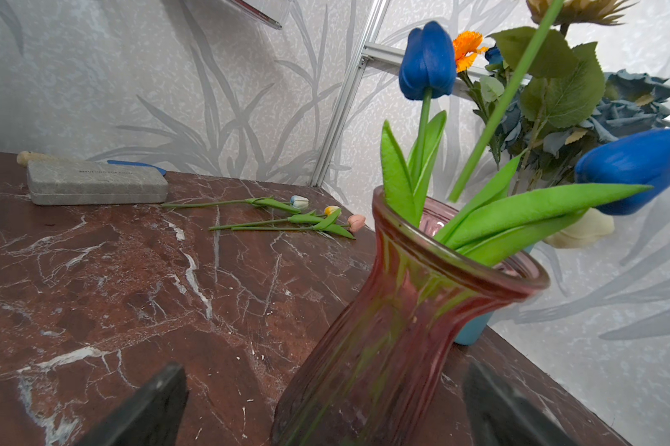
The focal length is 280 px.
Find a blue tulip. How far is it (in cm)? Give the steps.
Position in the image: (428, 61)
Opposite edges: (401, 64), (454, 57)
Size in pixels = sqrt((454 - 401)^2 + (64 - 57)^2) = 53 px
Actual size ≈ 3.3 cm
Distance = focal length * actual size / size in pixels = 280 * 3.3 / 53 = 17.4 cm
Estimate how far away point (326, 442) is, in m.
0.182
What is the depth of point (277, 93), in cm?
73.8
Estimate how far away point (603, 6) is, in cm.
24.6
